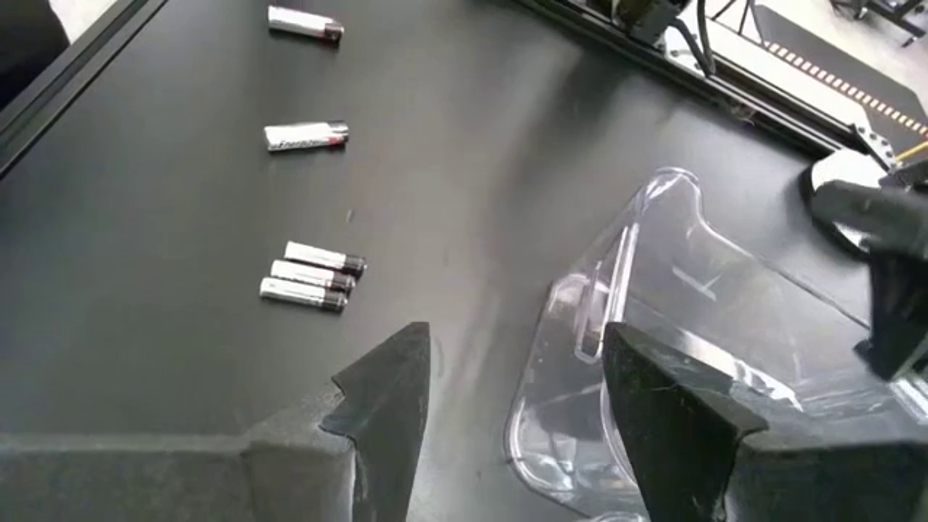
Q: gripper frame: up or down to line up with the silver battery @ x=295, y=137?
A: up
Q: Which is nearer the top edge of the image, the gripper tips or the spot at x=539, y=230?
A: the spot at x=539, y=230
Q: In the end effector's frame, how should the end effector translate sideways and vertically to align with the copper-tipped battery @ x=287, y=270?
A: left by 11.1 cm / down by 3.8 cm
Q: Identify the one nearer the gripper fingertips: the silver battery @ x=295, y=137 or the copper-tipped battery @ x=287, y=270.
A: the copper-tipped battery
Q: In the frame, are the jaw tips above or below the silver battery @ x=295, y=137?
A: below
